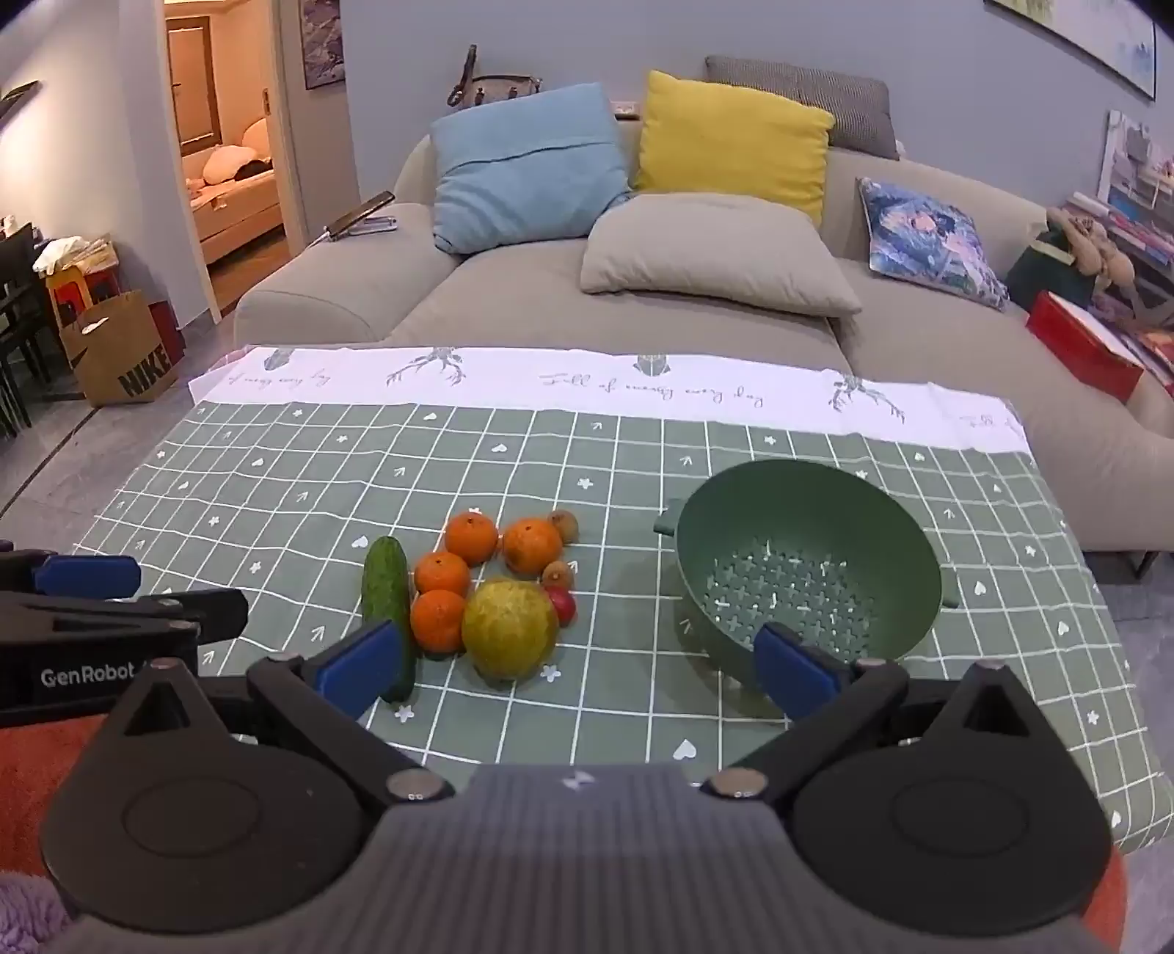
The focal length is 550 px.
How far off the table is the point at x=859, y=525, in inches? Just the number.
1.8
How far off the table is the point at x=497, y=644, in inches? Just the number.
1.9
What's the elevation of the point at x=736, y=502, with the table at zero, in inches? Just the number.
2.1
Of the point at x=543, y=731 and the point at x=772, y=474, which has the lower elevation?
point at x=543, y=731
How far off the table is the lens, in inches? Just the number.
13.5
